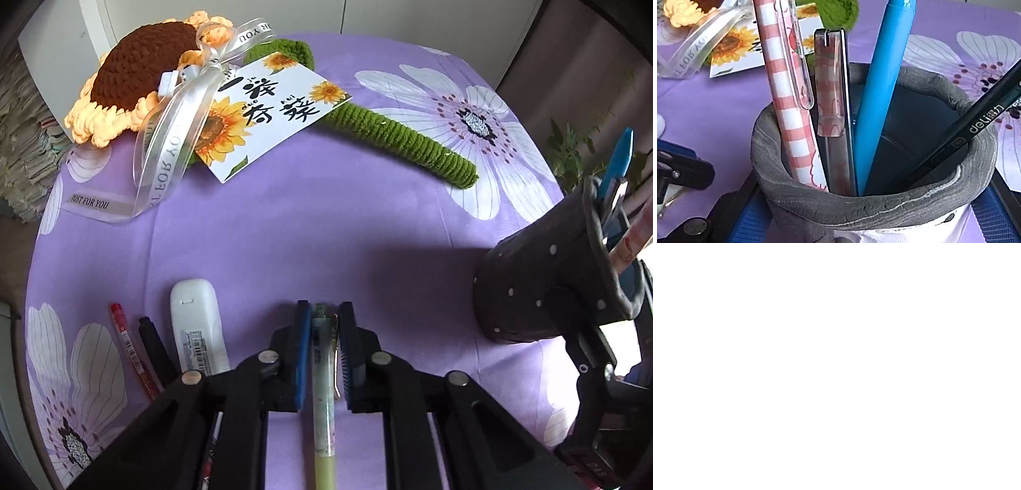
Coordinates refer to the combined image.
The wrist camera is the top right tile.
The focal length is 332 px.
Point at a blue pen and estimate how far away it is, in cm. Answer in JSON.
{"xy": [886, 76], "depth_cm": 10.8}
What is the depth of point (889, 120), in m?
0.127
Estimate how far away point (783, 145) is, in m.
0.094
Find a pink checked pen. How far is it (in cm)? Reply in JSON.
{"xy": [784, 82], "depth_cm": 8.9}
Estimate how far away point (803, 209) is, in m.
0.070
